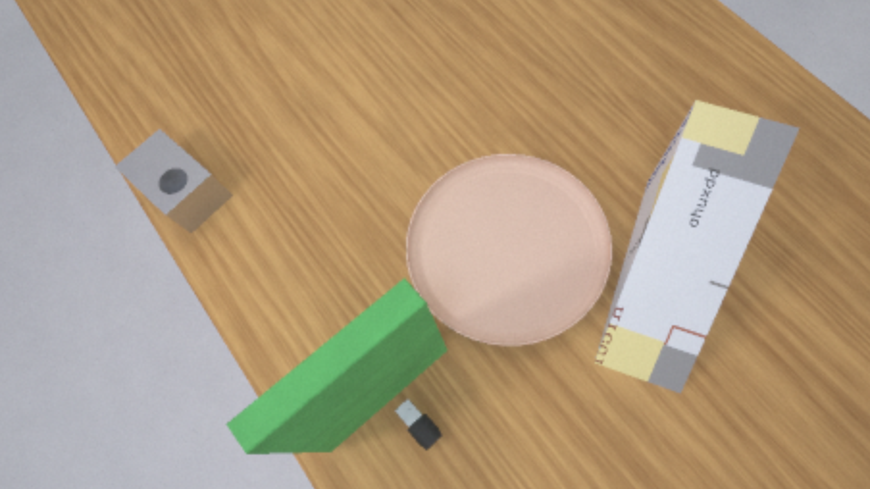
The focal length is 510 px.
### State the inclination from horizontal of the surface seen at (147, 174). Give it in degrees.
0°

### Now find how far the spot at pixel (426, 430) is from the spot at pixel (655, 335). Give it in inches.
7 inches

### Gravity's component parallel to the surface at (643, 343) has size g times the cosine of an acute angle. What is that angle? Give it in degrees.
56°

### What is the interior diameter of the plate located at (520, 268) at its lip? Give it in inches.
6 inches

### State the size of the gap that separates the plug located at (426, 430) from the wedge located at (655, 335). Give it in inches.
5 inches

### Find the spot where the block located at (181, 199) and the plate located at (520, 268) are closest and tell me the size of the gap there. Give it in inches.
6 inches

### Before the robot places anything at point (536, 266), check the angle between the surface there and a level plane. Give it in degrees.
0°

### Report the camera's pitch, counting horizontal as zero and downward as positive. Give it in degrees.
67°

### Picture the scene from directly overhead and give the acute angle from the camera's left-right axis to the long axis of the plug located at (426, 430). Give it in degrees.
48°

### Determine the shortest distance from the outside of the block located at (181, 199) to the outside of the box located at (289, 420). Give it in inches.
8 inches

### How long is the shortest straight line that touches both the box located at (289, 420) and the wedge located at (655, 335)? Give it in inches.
4 inches

